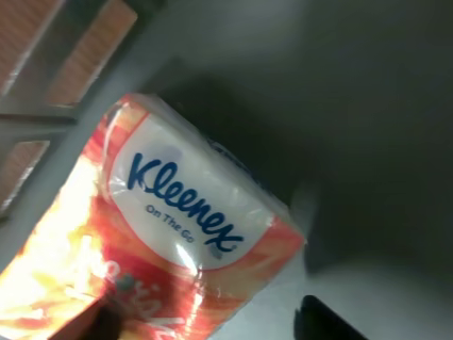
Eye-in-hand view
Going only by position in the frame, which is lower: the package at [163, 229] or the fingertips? the fingertips
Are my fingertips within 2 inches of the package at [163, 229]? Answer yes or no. yes
